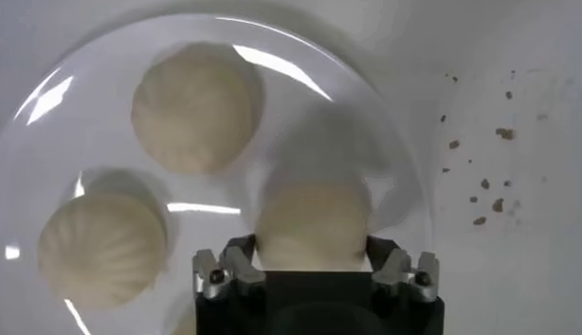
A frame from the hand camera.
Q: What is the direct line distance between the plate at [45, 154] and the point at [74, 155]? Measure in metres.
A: ~0.018m
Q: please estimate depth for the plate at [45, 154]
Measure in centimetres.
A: Around 22.2cm.
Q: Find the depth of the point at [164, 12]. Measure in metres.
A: 0.232m, roughly.
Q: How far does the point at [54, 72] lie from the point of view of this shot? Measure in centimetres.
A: 21.0cm.
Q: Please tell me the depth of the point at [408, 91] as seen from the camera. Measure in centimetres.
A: The point at [408, 91] sits about 23.3cm away.
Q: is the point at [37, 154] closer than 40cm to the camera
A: yes
